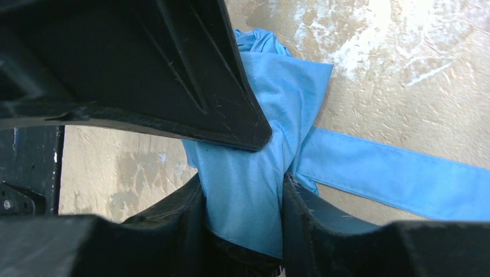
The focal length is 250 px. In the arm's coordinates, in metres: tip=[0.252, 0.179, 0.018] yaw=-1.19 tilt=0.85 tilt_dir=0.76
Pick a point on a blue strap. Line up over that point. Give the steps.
Blue strap: pixel (434, 187)
Spot straight below the gripper: (255, 181)
Offset right in the picture ≈ 0.096 m
Offset up in the picture ≈ 0.005 m (measured in the arm's xy plane; from this camera angle, the point appears below the landing spot)
Picture right, in the arm's axes = (cos(yaw), sin(yaw)) = (cos(-1.19), sin(-1.19)) = (0.372, -0.928)
Picture up, in the arm's axes = (-sin(yaw), cos(yaw)) = (0.928, 0.372)
Move = offset right · picture right + offset up · picture up = 0.096 · (0.372, -0.928) + 0.005 · (0.928, 0.372) = (0.040, -0.087) m
New position = tip + move = (0.252, 0.179) + (0.040, -0.087) = (0.292, 0.092) m
Distance to move = √(0.040² + (-0.087)²) = 0.096 m
Lined up before the move (within 0.02 m)? 0.096 ≥ 0.02, so no
